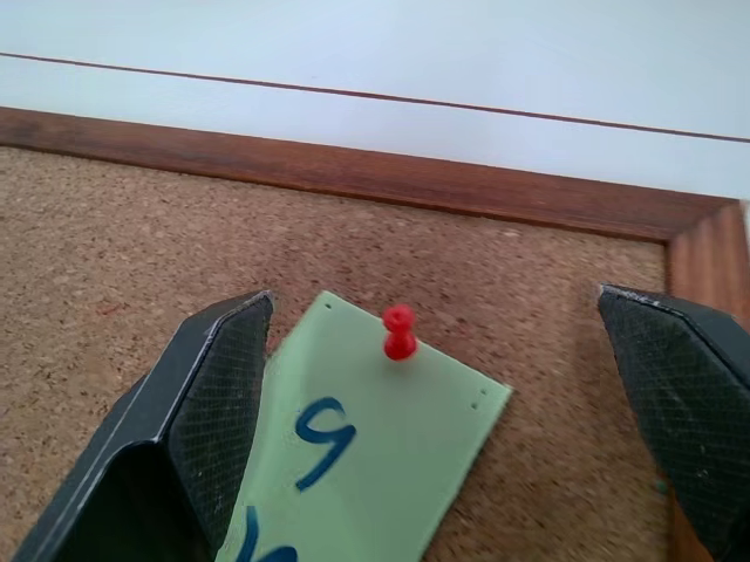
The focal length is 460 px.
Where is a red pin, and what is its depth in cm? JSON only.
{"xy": [399, 330], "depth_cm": 10.7}
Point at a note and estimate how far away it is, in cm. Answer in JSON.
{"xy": [375, 451], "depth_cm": 10.0}
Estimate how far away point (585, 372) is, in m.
0.10
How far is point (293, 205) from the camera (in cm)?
14.1
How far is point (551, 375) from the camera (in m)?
0.10
